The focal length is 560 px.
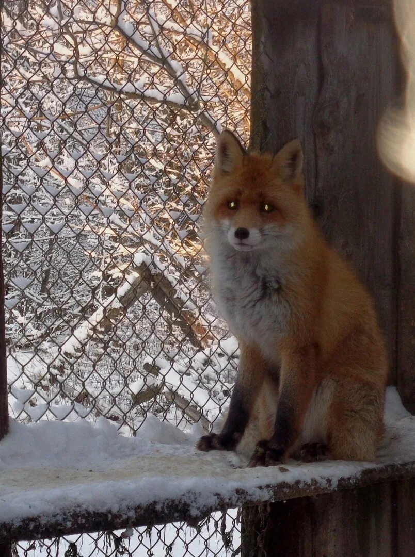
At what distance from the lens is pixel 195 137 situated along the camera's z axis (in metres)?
4.71

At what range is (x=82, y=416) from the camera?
267 cm

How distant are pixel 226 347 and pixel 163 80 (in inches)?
96.7

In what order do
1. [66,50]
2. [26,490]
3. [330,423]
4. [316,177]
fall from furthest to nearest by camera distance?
[66,50], [316,177], [330,423], [26,490]

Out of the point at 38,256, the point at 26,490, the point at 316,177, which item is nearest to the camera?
the point at 26,490

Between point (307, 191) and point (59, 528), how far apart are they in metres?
1.85

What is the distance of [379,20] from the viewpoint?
2625 millimetres

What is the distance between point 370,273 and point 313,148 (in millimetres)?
659

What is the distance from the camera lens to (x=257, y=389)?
8.02 ft

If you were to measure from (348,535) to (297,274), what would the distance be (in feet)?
3.79

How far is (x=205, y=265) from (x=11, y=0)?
215cm

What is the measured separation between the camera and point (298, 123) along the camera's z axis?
8.79 feet

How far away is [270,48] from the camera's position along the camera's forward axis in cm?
270

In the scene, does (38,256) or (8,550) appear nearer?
(8,550)

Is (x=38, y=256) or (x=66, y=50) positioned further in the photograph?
(x=38, y=256)

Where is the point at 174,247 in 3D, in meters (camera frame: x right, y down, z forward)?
(-0.29, -0.27, 4.84)

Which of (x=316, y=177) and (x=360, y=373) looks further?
(x=316, y=177)

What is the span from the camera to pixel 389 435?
2.51 meters

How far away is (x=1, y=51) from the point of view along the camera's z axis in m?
2.19

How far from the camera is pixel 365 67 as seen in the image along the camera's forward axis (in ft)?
8.57

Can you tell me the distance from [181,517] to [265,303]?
88 cm

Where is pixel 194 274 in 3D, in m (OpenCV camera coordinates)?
(-0.11, -0.04, 4.93)

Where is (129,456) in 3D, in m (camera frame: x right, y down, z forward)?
(-0.31, 0.72, 2.25)
